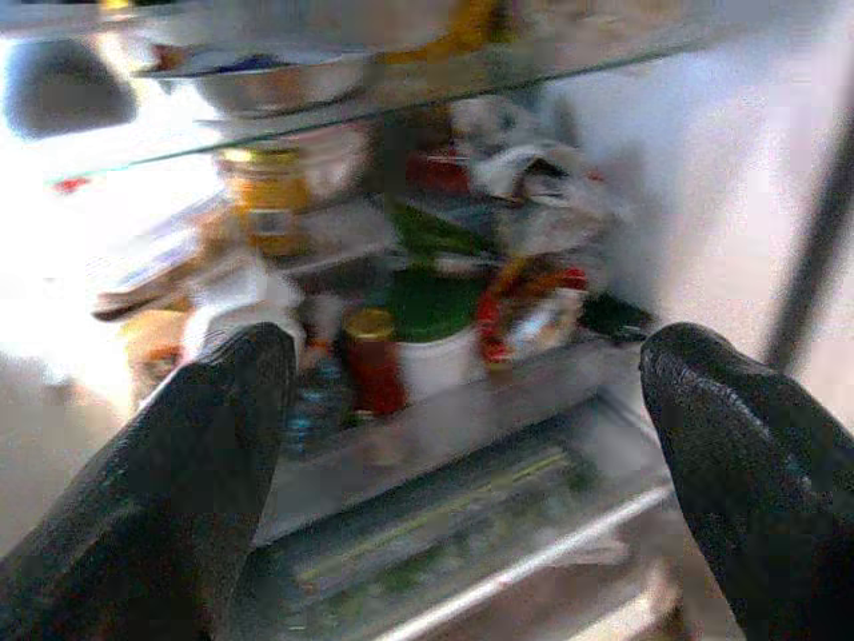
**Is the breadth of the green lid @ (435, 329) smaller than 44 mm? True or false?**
false

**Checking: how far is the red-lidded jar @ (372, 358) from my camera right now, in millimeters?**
roughly 455 mm

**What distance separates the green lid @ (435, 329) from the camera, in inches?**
roughly 18.7 in

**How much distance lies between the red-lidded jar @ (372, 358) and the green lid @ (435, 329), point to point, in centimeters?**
roughly 6.2 cm

